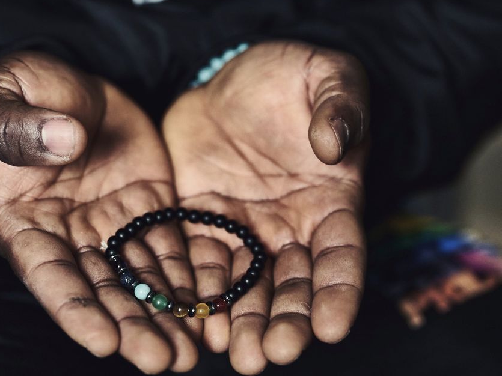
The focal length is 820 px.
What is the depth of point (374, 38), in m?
0.469
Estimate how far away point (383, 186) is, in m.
0.473
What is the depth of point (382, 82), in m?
0.458
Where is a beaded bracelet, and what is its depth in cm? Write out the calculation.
Location: (162, 298)
Edge pixels: (105, 251), (261, 269)
Apparent span = sqrt((261 - 105)**2 + (269 - 251)**2) = 157 px
True span ~ 6.6 cm
Depth = focal length * true span / apparent span = 820 * 6.6 / 157 = 34.5 cm
